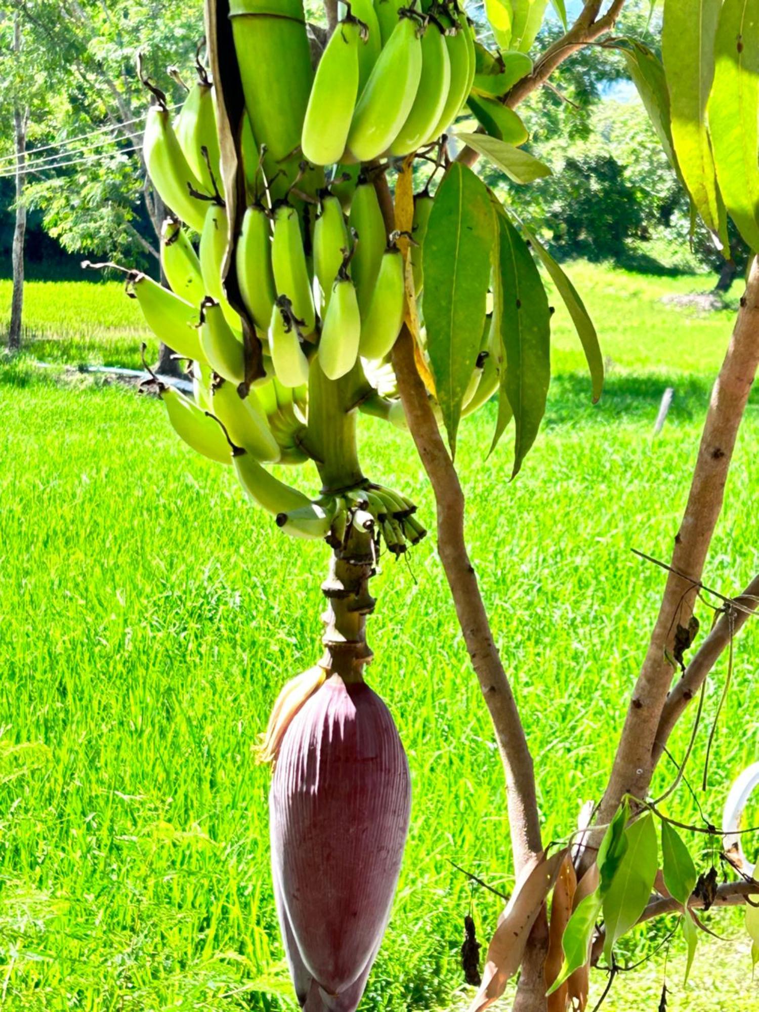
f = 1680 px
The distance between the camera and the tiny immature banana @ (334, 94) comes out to 112.1 cm.
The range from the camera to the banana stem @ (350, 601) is 126.9 cm.
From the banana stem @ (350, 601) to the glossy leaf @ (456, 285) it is 25.9 cm.
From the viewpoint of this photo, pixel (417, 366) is 123.6 cm away.
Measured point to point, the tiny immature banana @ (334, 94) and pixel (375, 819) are 52.0 cm apart.
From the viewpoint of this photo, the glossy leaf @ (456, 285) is 116.8 cm away.
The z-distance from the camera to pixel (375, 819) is 123.6 cm.
